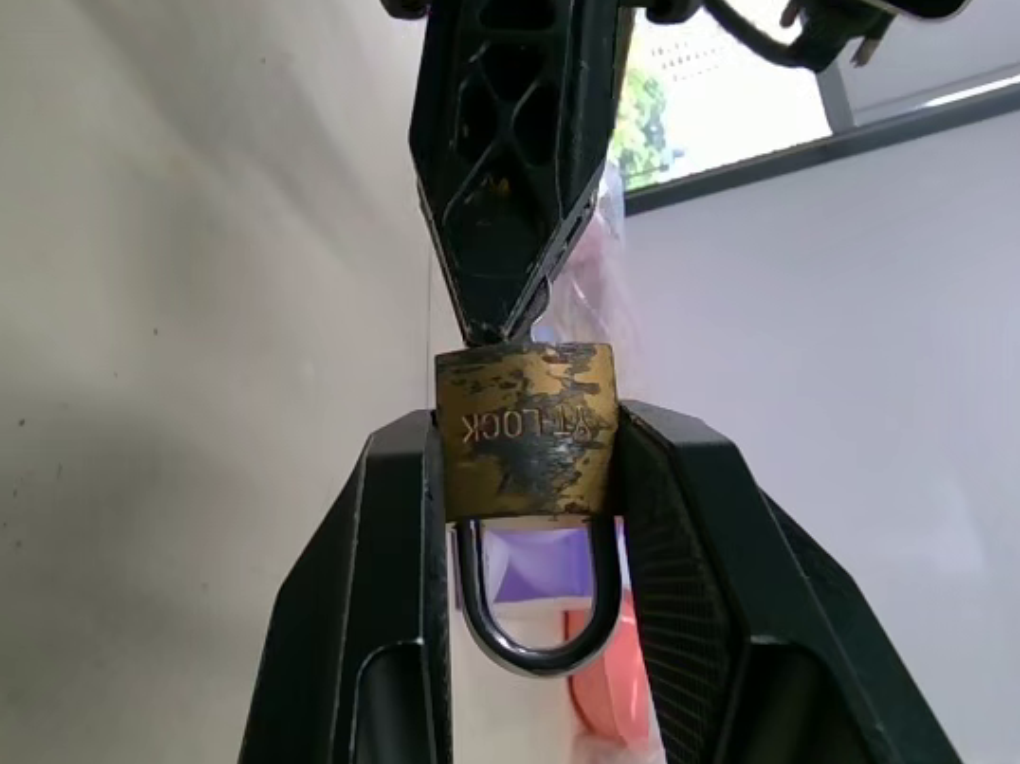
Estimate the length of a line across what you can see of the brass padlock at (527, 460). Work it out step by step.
Actual size ≈ 4.5 cm
Edge pixels: (525, 343), (532, 673)
Size in the image = √((532 - 525)² + (673 - 343)²) = 330 px
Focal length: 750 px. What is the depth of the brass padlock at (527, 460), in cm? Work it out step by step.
Distance = focal length · actual size / size in the image = 750 · 4.5 / 330 = 10.2 cm
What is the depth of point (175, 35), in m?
0.218
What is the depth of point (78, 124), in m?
0.176
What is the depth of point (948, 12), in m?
0.123
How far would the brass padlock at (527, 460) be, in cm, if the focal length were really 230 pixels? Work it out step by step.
Distance = focal length · actual size / size in the image = 230 · 4.5 / 330 = 3.1 cm
